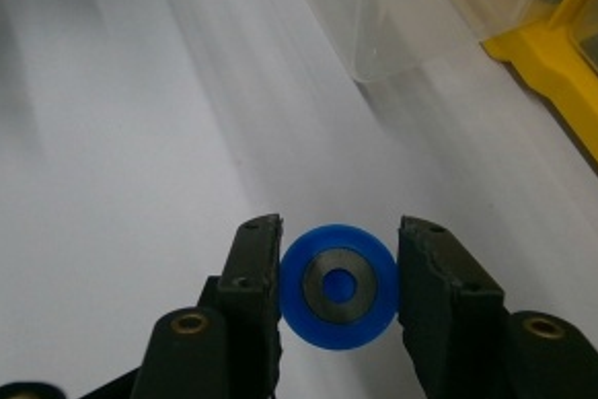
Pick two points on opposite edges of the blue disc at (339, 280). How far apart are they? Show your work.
Physical size ≈ 2.3 cm
Edge pixels: (339, 225), (339, 348)
Apparent size = 348 − 225 = 123 px
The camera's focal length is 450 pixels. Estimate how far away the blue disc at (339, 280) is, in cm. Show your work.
Depth = focal length × physical size / apparent size = 450 × 2.3 / 123 = 8.4 cm
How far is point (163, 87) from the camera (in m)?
0.204
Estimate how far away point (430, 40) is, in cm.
16.5
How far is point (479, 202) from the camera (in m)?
0.179
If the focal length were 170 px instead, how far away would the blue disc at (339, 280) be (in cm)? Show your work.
Depth = focal length × physical size / apparent size = 170 × 2.3 / 123 = 3.2 cm
